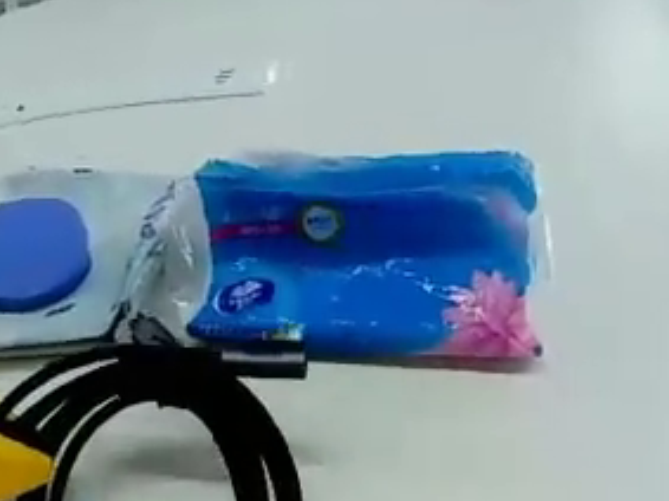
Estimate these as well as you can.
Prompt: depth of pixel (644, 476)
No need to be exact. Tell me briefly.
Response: Pixel (644, 476) lies at roughly 150 millimetres from the camera.

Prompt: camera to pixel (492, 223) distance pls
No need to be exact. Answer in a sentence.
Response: In this image, the depth of pixel (492, 223) is roughly 188 millimetres.

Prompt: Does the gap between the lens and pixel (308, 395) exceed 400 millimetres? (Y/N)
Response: N

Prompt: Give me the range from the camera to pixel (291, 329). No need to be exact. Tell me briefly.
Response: Pixel (291, 329) has a depth from the camera of 187 millimetres.

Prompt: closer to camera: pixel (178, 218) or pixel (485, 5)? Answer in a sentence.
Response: Out of pixel (178, 218) and pixel (485, 5), closest to the camera is pixel (178, 218).

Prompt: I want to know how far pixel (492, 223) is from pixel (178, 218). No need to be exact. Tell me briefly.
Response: The straight-line distance between pixel (492, 223) and pixel (178, 218) is 137 millimetres.

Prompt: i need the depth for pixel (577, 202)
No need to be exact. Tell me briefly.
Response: Measured from the camera, pixel (577, 202) is 260 millimetres away.

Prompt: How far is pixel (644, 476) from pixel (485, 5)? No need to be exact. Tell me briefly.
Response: From pixel (644, 476) to pixel (485, 5) it is 548 millimetres.

